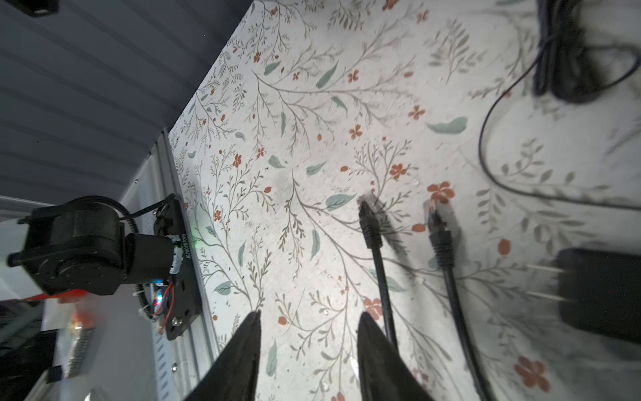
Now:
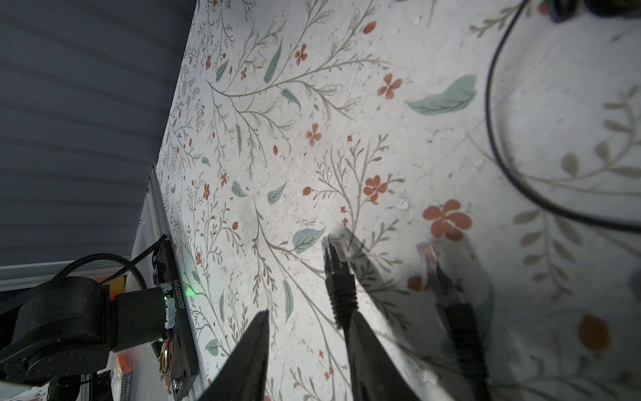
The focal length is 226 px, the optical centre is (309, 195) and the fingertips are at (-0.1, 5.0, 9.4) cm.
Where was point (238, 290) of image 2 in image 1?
[264, 239]
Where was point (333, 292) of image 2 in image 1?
[367, 226]
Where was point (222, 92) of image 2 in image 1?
[270, 84]
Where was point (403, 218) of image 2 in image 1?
[414, 190]
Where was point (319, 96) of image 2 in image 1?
[364, 107]
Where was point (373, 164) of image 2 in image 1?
[398, 157]
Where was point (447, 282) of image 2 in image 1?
[439, 220]
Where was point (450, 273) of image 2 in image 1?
[441, 216]
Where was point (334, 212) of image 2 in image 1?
[364, 184]
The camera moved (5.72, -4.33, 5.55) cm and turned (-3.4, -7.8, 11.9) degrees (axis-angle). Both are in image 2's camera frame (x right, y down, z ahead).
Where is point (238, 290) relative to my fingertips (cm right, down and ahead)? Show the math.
Match in image 1: (264, 239)
Lens distortion: small
With the camera's turn undone = (264, 239) rotated by (3.4, 7.8, -11.9) degrees = (304, 230)
Disparity in x = 304 - 238 = 66 px
Pixels from centre = 304 - 309 = -5 px
Depth = (focal length × move right - pixels from centre × move ahead) / disparity = (226 × 5.72 - (-5) × 5.55) / 66 = (1292.72 - (-27.75)) / 66 = 1320.47 / 66 = 20.0 cm
Right of the camera ≈ -6.2 cm
Down from the camera ≈ 7.9 cm
Offset = (right, down, depth) - fingertips = (-6.2, 7.9, 20.0) - (-0.1, 5.0, 9.4) = (-6.1, 2.9, 10.6) cm
Between the fingers? no
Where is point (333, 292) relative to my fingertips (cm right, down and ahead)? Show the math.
Match in image 1: (367, 226)
Lens distortion: small
With the camera's turn undone = (367, 226) rotated by (3.4, 7.8, -11.9) degrees = (405, 197)
Disparity in y = 197 - 292 = -95 px
Pixels from centre = 197 - 195 = 2 px
Depth = (focal length × move down - pixels from centre × move ahead) / disparity = (226 × (-4.33) - 2 × 5.55) / (-95) = (-978.58 - 11.1) / (-95) = -989.68 / (-95) = 10.4 cm
Right of the camera ≈ 1.1 cm
Down from the camera ≈ 4.2 cm
Offset = (right, down, depth) - fingertips = (1.1, 4.2, 10.4) - (-0.1, 5.0, 9.4) = (1.2, -0.8, 1.0) cm
Between the fingers? maybe
